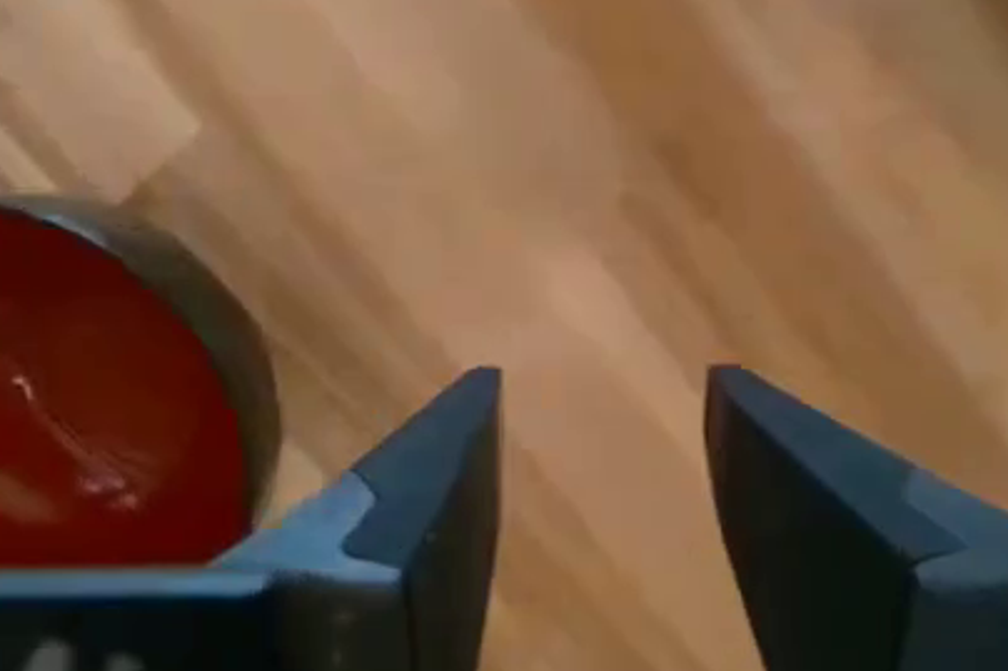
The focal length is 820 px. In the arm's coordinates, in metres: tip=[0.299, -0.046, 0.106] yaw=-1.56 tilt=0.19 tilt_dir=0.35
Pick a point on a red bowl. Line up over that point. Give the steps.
Red bowl: at (3, 407)
Spot straight below the gripper: (604, 252)
Error right in the image ≈ -0.144 m
Error up in the image ≈ -0.032 m
Image right, in the arm's axes = (cos(yaw), sin(yaw)) = (cos(-1.56), sin(-1.56)) = (0.011, -1.000)
Image up, in the arm's axes = (-sin(yaw), cos(yaw)) = (1.000, 0.011)
Move = error right × image right + error up × image up = -0.144 × (0.011, -1.000) + (-0.032) × (1.000, 0.011) = (-0.034, 0.144) m
Goal = tip + move = (0.299, -0.046) + (-0.034, 0.144) = (0.265, 0.098) m
Length of the move = √((-0.034)² + 0.144²) = 0.148 m
Lined up to begin with (within 0.02 m)? 0.148 ≥ 0.02, so no
